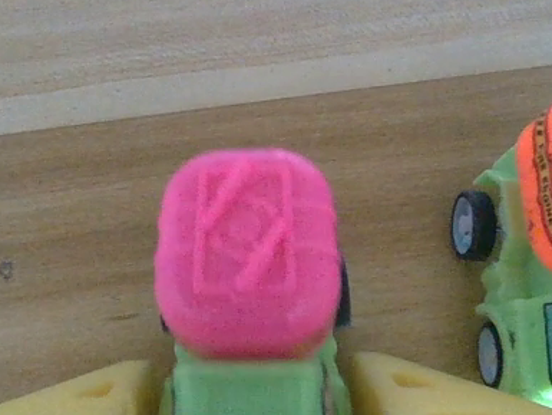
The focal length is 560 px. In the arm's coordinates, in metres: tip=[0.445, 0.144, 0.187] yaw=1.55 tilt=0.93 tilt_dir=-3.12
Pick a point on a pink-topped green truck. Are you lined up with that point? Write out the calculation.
Pink-topped green truck: pixel (248, 257)
Spot straight below the gripper: (253, 383)
Error right in the image ≈ 0.002 m
Error up in the image ≈ 0.012 m
Image right, in the arm's axes = (cos(yaw), sin(yaw)) = (cos(1.55), sin(1.55)) = (0.021, 1.000)
Image up, in the arm's axes = (-sin(yaw), cos(yaw)) = (-1.000, 0.021)
Move = error right · image right + error up · image up = 0.002 · (0.021, 1.000) + 0.012 · (-1.000, 0.021) = (-0.012, 0.002) m
Target = tip + move = (0.445, 0.144) + (-0.012, 0.002) = (0.433, 0.146) m
Distance to move = √((-0.012)² + 0.002²) = 0.012 m
Lined up (within 0.02 m)? 0.012 < 0.02, so yes
